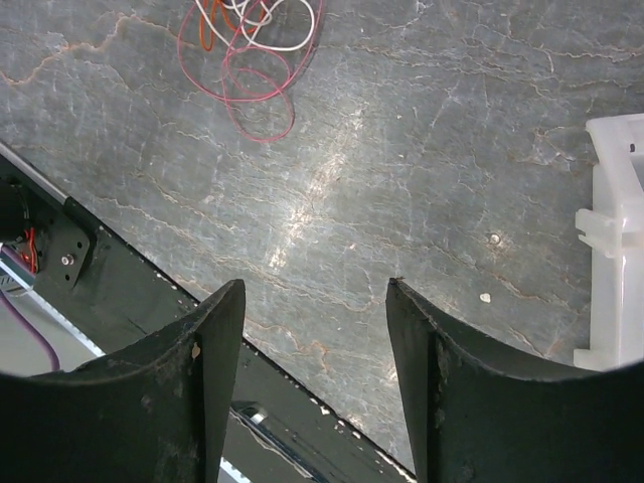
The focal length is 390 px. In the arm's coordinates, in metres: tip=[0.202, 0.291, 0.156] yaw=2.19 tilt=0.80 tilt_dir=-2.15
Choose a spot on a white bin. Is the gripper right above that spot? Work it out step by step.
White bin: pixel (614, 226)
Going straight down, the gripper lands at: (384, 239)
Error right in the image: about 0.116 m
Error up in the image: about 0.021 m
Image right, in the arm's axes = (cos(yaw), sin(yaw)) = (cos(2.19), sin(2.19)) = (-0.580, 0.814)
Image up, in the arm's axes = (-sin(yaw), cos(yaw)) = (-0.814, -0.580)
Move = error right * image right + error up * image up = 0.116 * (-0.580, 0.814) + 0.021 * (-0.814, -0.580) = (-0.084, 0.082) m
New position = tip + move = (0.202, 0.291) + (-0.084, 0.082) = (0.118, 0.373) m
Distance to move = sqrt((-0.084)^2 + 0.082^2) = 0.117 m
Lined up (within 0.02 m)? 0.117 >= 0.02, so no
